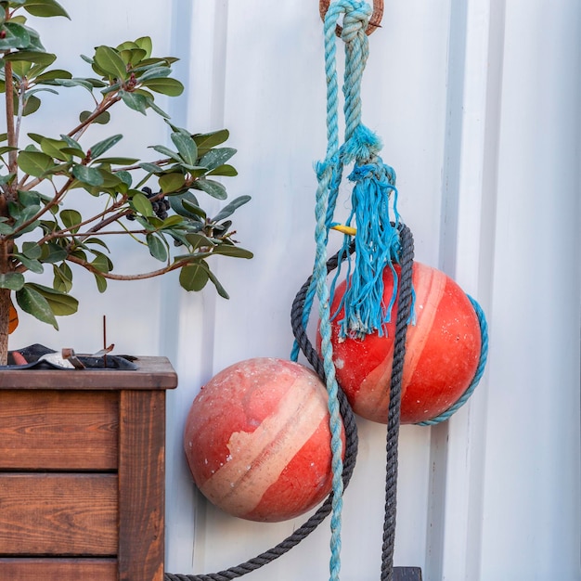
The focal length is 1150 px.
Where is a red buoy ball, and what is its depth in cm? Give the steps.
Pixel: (262, 439)
Endpoints: (256, 359), (265, 521)
Apparent span = √((265 − 256)² + (521 − 359)²) = 162 px
Actual span ≈ 20.2 cm
Depth = focal length × actual span / apparent span = 1150 × 20.2 / 162 = 143.4 cm
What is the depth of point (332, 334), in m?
1.508
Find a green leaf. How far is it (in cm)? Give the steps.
Pixel: (57, 300)
Endpoints: (27, 283), (76, 311)
Apparent span = √((76 − 27)² + (311 − 283)²) = 56 px
Actual span ≈ 6.8 cm
Depth = focal length × actual span / apparent span = 1150 × 6.8 / 56 = 139.6 cm
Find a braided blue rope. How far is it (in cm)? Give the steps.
Pixel: (476, 374)
Endpoints: (445, 420), (484, 312)
Apparent span = √((484 − 445)² + (420 − 312)²) = 115 px
Actual span ≈ 15.6 cm
Depth = focal length × actual span / apparent span = 1150 × 15.6 / 115 = 156.0 cm
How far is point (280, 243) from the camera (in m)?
1.633
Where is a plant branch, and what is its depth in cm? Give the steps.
Pixel: (10, 127)
Endpoints: (8, 60), (12, 198)
Apparent span = √((12 − 8)² + (198 − 60)²) = 138 px
Actual span ≈ 16.4 cm
Depth = focal length × actual span / apparent span = 1150 × 16.4 / 138 = 136.7 cm
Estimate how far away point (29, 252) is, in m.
1.338
